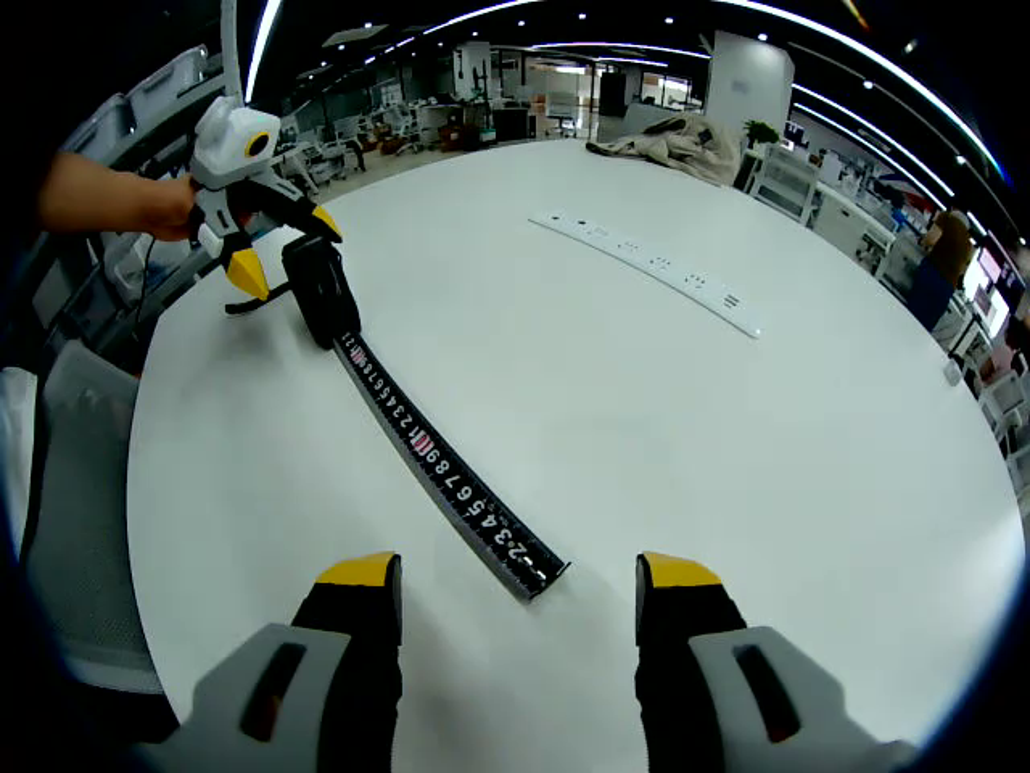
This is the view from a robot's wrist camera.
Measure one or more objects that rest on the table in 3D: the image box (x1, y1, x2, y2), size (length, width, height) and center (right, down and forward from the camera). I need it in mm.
black tape measure: [335, 332, 568, 601]; [225, 26, 17]; [-59, 28, 192] mm

